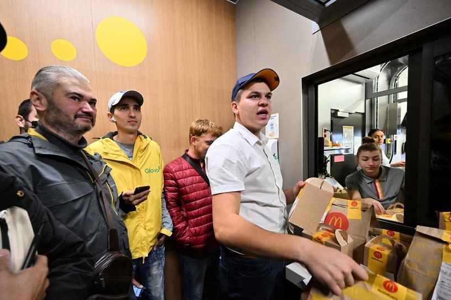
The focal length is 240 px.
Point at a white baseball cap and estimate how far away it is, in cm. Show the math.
Position in the image: (125, 94)
Opposite edges: (109, 100), (143, 96)
Size in the image = sqrt((143 - 109)**2 + (100 - 96)**2) = 34 px
True size ~ 19.1 cm
Distance from the camera = focal length * true size / size in the image = 240 * 19.1 / 34 = 134.8 cm
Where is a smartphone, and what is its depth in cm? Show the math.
Position in the image: (32, 250)
Opposite edges: (25, 268), (43, 223)
Size in the image = sqrt((43 - 25)**2 + (268 - 223)**2) = 48 px
True size ~ 12.0 cm
Distance from the camera = focal length * true size / size in the image = 240 * 12.0 / 48 = 60.0 cm
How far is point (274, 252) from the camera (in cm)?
64.8
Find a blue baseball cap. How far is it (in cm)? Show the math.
Position in the image: (252, 76)
Opposite edges: (231, 89), (277, 75)
Size in the image = sqrt((277 - 231)**2 + (89 - 75)**2) = 48 px
True size ~ 21.1 cm
Distance from the camera = focal length * true size / size in the image = 240 * 21.1 / 48 = 105.5 cm
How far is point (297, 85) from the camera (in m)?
1.512
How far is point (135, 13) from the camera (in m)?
1.539
